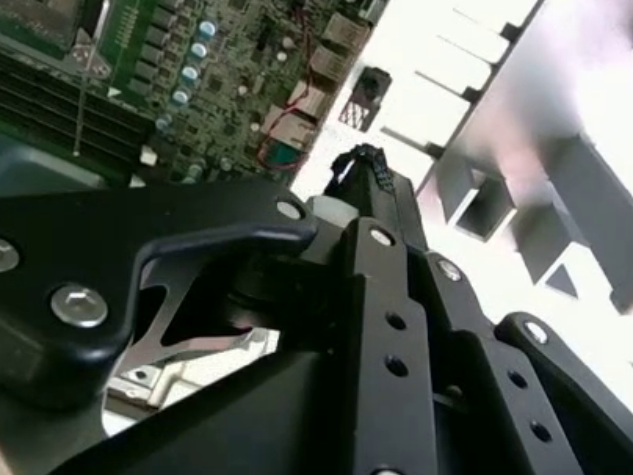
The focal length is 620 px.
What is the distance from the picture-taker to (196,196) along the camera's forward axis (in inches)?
4.24

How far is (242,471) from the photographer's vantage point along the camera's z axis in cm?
6.8

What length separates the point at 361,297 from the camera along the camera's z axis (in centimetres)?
9.7

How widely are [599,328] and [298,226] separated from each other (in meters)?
0.39

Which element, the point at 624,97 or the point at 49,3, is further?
the point at 624,97

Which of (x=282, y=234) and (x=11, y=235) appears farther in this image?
(x=282, y=234)

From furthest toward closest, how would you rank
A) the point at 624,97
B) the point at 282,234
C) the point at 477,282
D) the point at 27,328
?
the point at 477,282
the point at 624,97
the point at 282,234
the point at 27,328

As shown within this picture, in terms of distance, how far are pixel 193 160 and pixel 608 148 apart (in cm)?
24.5

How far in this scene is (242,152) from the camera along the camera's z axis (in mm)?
361

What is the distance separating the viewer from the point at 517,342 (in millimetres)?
116

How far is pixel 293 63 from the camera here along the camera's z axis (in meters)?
0.33

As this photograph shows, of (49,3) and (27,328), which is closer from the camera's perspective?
(27,328)

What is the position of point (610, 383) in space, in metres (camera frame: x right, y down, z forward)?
(0.226, 0.112, 0.472)

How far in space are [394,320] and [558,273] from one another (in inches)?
12.77

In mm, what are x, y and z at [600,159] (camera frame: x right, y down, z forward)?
(157, -43, 340)

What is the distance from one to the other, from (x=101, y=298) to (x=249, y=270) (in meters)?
0.04

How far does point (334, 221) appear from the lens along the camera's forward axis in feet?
0.44

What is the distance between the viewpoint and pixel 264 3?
1.038 feet

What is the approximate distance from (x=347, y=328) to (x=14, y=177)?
30.5 cm

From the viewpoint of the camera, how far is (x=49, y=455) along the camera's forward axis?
70 mm

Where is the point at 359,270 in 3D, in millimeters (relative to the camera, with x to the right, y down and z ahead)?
(7, 6, 108)

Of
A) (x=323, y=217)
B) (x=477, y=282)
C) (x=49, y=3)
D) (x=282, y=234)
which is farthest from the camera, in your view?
(x=477, y=282)

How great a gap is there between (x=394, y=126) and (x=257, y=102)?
8.3 cm
